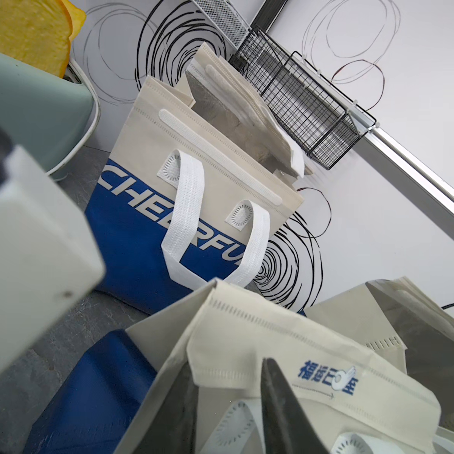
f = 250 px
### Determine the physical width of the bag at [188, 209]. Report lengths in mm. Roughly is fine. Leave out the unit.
177

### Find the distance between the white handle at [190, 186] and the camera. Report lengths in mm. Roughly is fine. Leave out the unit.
220

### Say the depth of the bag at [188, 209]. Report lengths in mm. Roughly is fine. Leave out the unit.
219

